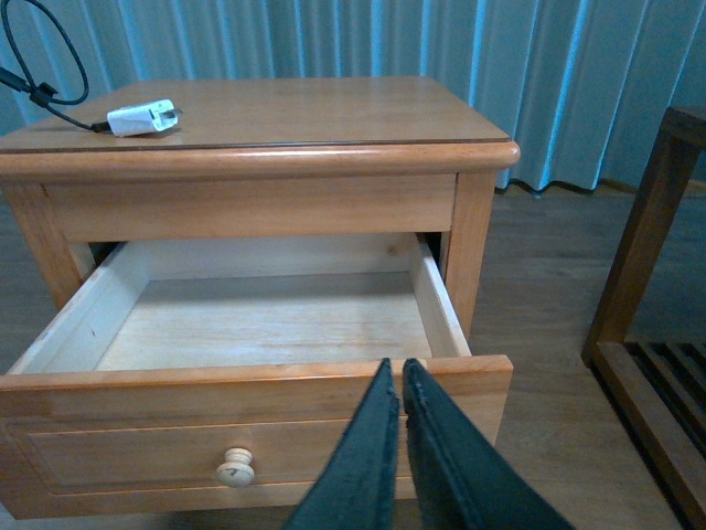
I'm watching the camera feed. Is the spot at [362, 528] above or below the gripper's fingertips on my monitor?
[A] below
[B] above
A
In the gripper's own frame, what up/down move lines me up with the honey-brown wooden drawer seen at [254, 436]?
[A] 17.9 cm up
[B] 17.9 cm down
B
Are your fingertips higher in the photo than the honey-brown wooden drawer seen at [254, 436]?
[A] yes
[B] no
A
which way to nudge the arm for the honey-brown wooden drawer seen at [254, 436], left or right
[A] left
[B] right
A
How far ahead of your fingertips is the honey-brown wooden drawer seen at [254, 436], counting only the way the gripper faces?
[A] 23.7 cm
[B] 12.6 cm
B
